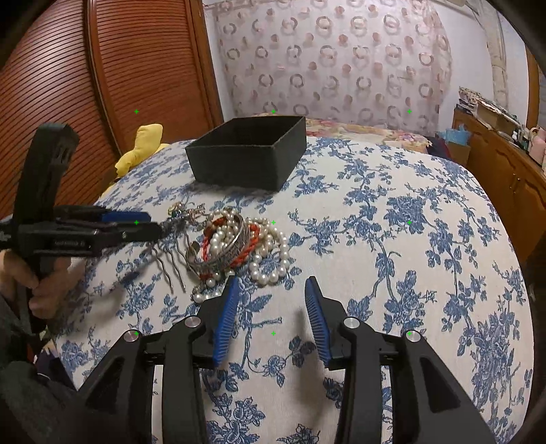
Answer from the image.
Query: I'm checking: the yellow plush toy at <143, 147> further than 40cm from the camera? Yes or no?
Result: yes
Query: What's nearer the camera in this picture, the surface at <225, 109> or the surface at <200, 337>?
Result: surface at <200, 337>
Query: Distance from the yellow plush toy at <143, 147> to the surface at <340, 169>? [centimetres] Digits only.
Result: 66.2
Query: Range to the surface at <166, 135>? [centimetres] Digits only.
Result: 95.5
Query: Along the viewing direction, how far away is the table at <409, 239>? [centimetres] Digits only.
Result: 16.3
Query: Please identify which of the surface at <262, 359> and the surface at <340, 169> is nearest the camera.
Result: surface at <262, 359>
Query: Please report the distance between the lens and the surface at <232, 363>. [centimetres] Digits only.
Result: 11.3
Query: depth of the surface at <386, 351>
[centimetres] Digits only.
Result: 6.1
